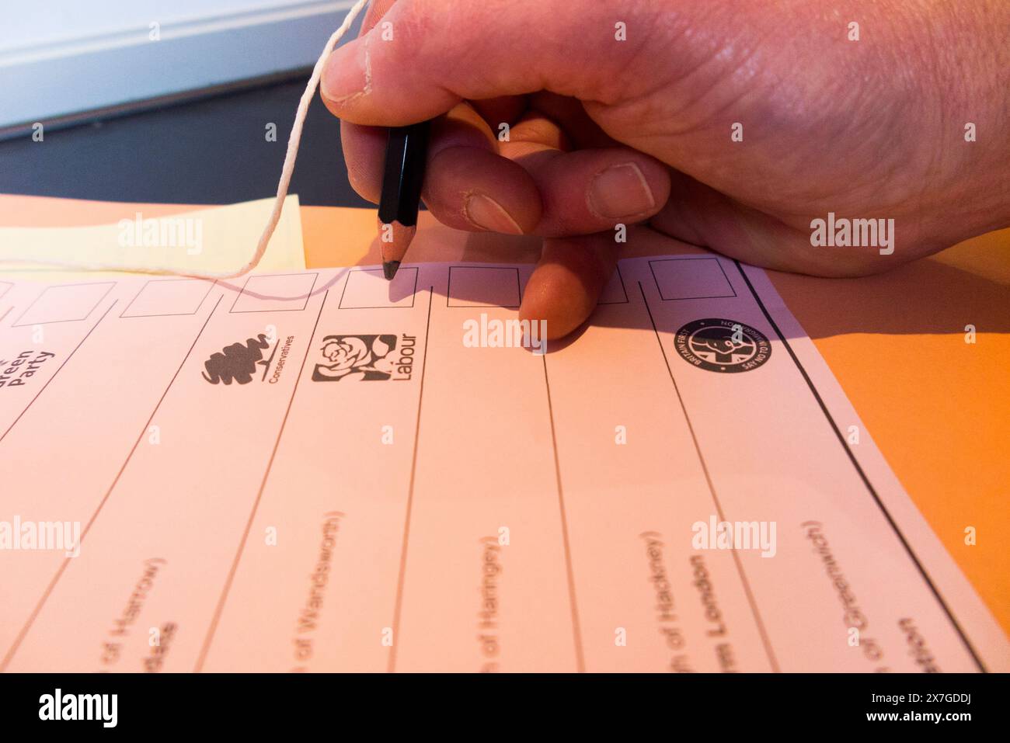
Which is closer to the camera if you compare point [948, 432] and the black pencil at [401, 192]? Point [948, 432], it seems.
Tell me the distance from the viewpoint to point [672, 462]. Its depth is about 14.6 cm.
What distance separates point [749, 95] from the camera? I'd estimate 16.9 cm.
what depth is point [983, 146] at About 18.2 cm from the camera.
